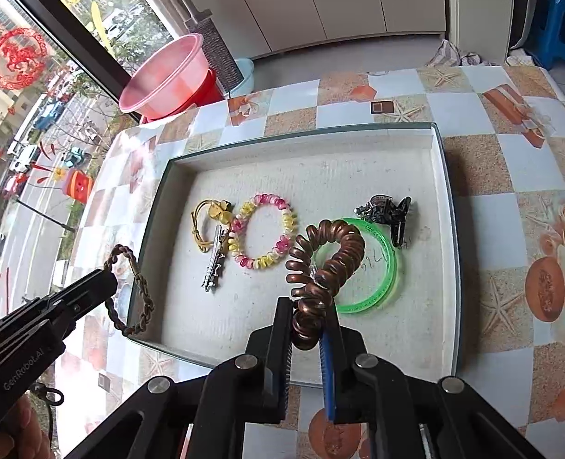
Determine whether the spot at pixel (158, 33) is located at a distance greater than 60 centimetres from the camera.
yes
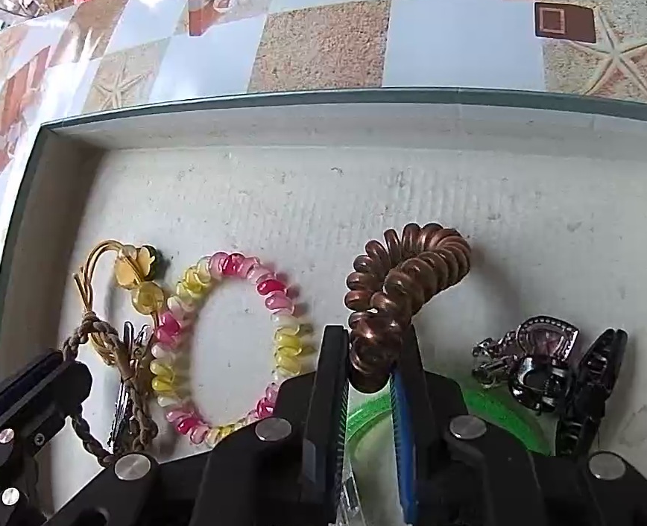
Determine whether the spot at pixel (250, 395) is located at a distance greater than 9 centimetres from the camera.
yes
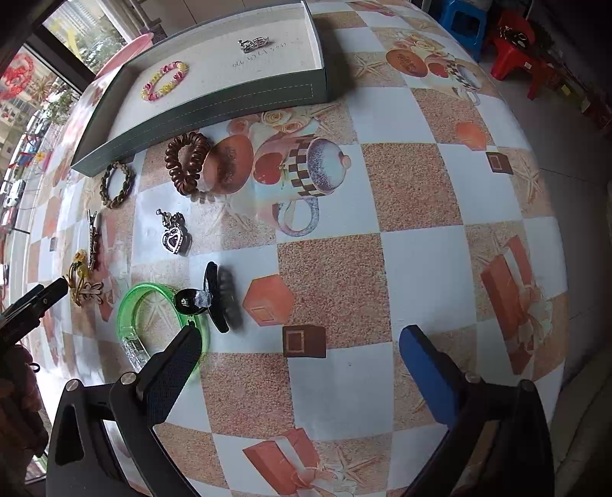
Determine whether the spot at pixel (399, 422) is located at a distance greater than 30 centimetres from the camera.
no
